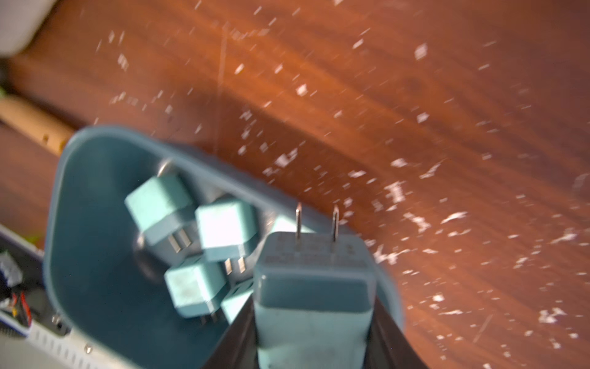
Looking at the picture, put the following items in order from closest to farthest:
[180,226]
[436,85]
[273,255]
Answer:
[273,255], [436,85], [180,226]

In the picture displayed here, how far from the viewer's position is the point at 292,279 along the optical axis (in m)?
0.066

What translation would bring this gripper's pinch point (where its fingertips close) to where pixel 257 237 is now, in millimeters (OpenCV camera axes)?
(-43, -4, 104)

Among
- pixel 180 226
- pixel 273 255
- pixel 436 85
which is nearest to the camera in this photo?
pixel 273 255

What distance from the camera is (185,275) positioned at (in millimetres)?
189

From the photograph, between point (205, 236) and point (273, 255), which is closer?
point (273, 255)

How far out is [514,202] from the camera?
16.3 cm

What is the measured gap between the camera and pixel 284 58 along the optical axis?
16.7cm

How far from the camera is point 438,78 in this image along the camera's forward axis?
0.157m

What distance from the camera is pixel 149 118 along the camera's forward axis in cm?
19.4

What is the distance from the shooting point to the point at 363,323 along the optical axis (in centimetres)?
6.8

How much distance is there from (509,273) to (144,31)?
368mm

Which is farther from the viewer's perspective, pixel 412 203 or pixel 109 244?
pixel 109 244

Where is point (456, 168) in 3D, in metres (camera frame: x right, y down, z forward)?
(0.123, -0.013, 0.165)

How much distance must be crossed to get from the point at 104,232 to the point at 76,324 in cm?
6.8

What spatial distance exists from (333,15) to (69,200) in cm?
23.5

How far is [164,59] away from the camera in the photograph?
0.596ft

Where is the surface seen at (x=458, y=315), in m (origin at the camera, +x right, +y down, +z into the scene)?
(0.141, 0.109, 0.186)

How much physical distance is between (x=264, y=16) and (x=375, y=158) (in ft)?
0.454

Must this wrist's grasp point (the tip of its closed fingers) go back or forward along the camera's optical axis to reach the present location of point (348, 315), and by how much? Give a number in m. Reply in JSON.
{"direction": "back", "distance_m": 0.028}

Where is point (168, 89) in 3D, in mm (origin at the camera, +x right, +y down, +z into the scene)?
(-120, -81, 186)

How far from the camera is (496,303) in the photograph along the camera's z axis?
180 mm

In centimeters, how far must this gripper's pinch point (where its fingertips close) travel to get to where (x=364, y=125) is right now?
13.1

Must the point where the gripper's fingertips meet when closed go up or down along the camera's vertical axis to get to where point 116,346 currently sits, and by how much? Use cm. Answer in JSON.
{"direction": "down", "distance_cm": 7.1}

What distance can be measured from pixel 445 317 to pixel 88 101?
386mm

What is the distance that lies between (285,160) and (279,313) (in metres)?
0.128
